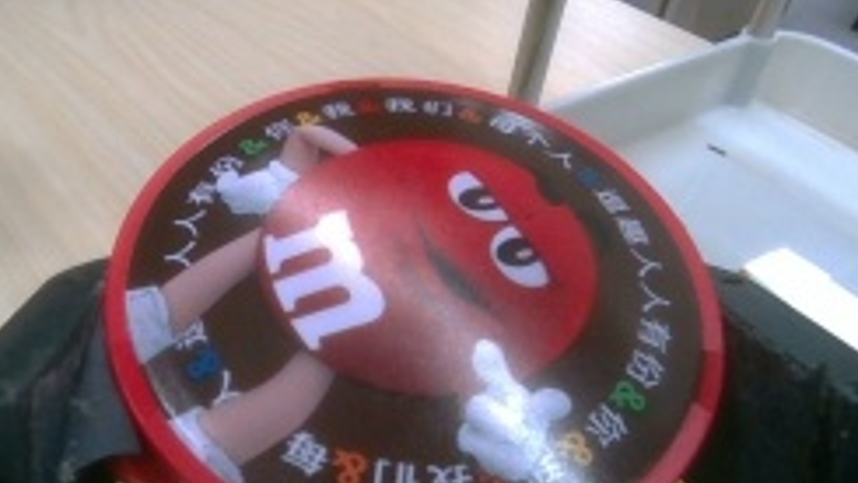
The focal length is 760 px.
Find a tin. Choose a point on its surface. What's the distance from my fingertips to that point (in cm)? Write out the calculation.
Where the fingertips would meet: pixel (381, 292), depth ≈ 11.2 cm
Tin: pixel (414, 337), depth ≈ 7.6 cm
Forward = object depth − fingertip depth = 7.6 − 11.2 = -3.6 cm
Right of the fingertips ≈ 0.0 cm
Down from the fingertips ≈ 0.2 cm
Total distance = √(forward² + right² + down²) = √((-3.6)² + 0.0² + 0.2²) = 3.6 cm
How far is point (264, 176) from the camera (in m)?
0.088
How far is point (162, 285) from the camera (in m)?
0.079
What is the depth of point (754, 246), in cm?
32.3
